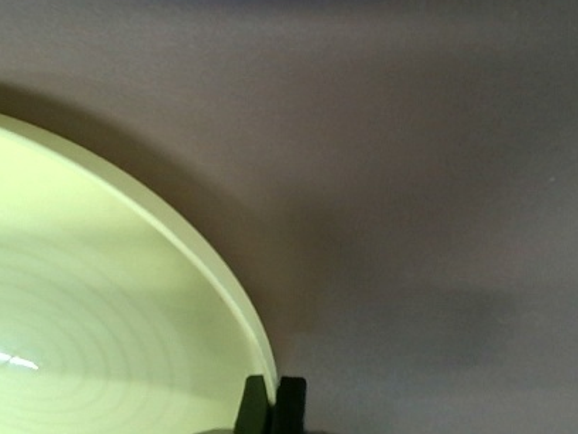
From where the picture was taken, point (553,233) is about 0.135 metres away.
The estimated depth of point (150,392) from the camera is 0.183 metres.
The camera's distance to point (170,351) comes out to 0.171 metres.
The camera's distance to point (418,363) comes out to 0.166 metres.
